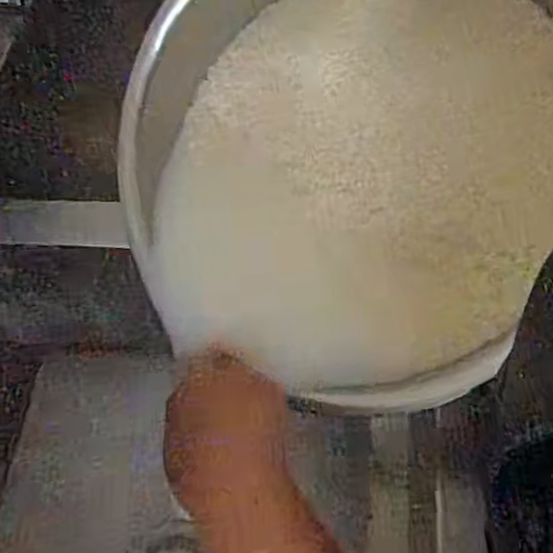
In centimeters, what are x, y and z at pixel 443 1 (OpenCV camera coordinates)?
(13.1, -21.5, 51.8)

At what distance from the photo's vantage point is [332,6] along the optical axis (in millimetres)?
553

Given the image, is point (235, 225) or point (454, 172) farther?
point (235, 225)

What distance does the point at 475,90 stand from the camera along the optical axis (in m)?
0.495

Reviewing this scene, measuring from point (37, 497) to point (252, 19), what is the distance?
0.516 meters

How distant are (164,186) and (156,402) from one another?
1.094 feet

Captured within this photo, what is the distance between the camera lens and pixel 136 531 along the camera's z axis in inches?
29.91

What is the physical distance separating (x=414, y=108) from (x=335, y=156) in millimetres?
70

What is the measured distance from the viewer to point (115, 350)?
806 millimetres

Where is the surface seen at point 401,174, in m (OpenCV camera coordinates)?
(0.094, -0.077, 0.509)

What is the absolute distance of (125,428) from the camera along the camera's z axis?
0.803 meters

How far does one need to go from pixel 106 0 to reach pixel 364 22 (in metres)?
0.473

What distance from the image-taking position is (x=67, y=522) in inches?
29.23

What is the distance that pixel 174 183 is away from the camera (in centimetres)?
57.1

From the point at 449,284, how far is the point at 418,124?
0.397 ft

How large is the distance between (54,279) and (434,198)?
1.480 ft

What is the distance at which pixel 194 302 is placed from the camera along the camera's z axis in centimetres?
55.4

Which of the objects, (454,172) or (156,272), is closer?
(454,172)

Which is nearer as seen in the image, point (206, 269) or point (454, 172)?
point (454, 172)

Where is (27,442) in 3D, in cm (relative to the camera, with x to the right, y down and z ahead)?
(-25.2, 16.6, 75.1)

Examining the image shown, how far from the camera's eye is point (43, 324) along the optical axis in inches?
30.40
